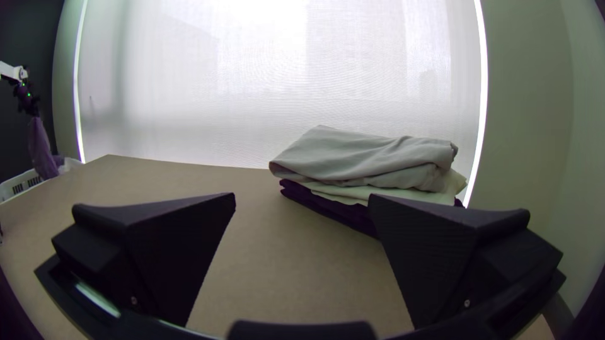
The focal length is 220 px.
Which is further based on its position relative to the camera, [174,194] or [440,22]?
[440,22]

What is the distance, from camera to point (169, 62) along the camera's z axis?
0.599 metres

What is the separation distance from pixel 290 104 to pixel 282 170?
269 mm

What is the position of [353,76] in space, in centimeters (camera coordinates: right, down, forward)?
(13.9, -18.7, 56.8)

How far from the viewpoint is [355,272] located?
22.3cm

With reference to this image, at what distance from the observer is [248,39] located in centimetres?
56.5

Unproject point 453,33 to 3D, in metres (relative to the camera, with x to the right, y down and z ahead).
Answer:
(0.482, -0.357, 0.501)

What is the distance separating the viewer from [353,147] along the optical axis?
1.142 feet

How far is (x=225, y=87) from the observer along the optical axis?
0.605m

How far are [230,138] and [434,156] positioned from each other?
563 mm

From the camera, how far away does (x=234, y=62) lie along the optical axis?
58.5cm

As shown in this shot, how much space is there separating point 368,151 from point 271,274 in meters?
0.221

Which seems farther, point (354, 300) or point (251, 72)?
point (251, 72)

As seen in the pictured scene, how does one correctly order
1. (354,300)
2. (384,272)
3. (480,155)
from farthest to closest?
(480,155)
(384,272)
(354,300)

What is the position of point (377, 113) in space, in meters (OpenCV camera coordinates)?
(0.210, -0.087, 0.586)

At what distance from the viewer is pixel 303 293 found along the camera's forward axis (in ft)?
0.638

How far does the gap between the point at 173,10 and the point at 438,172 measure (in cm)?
86.7

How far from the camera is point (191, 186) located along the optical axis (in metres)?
0.457

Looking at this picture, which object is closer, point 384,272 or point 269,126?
point 384,272

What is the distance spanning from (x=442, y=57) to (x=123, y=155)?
1.255 metres

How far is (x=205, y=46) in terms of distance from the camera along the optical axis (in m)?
0.578

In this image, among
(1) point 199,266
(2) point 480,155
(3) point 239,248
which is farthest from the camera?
(2) point 480,155

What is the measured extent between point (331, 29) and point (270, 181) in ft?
1.446
